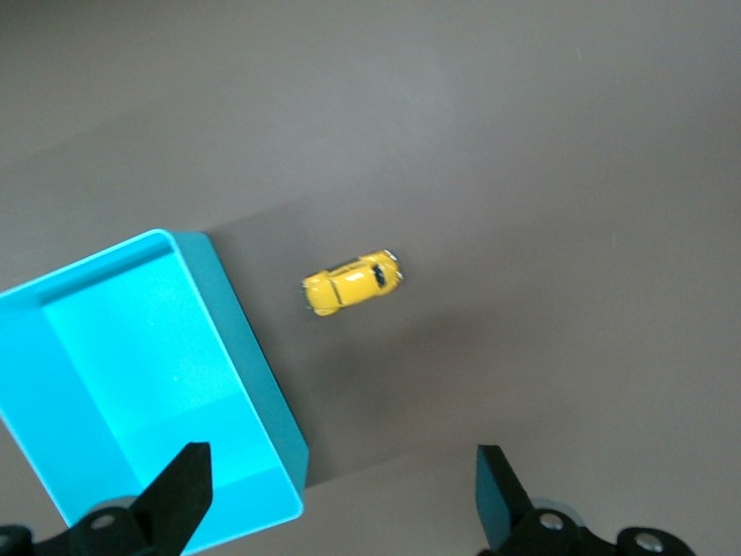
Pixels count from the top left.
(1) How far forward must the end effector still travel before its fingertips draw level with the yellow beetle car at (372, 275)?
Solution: The yellow beetle car at (372, 275) is 29.1 centimeters ahead.
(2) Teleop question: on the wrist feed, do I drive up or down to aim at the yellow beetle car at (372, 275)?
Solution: Up, in the camera frame.
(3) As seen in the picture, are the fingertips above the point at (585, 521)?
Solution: Yes.
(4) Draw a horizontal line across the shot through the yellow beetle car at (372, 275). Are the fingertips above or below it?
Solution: The fingertips appear below the yellow beetle car at (372, 275) in the shot.
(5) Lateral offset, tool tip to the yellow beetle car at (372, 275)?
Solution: My estimate is 0.8 centimeters to the right.
